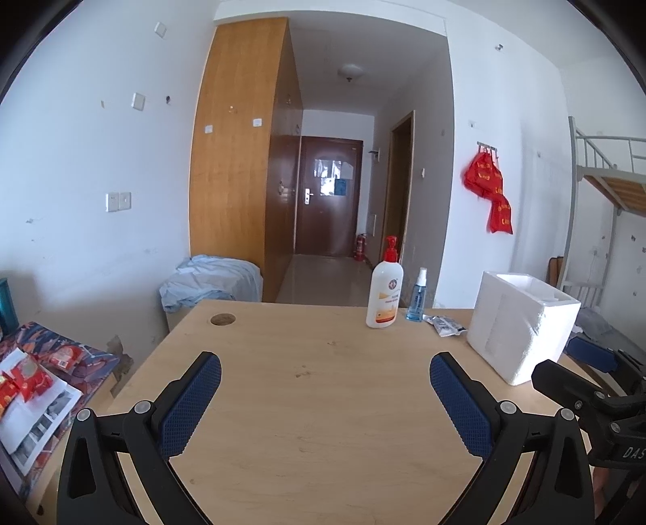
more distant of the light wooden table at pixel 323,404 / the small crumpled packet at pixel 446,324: small crumpled packet
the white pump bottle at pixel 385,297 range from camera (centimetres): 50.0
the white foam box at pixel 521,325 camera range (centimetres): 31.8
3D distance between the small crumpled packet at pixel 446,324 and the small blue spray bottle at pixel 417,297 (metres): 0.096
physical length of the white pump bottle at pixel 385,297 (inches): 7.8
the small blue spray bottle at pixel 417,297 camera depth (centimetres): 54.8
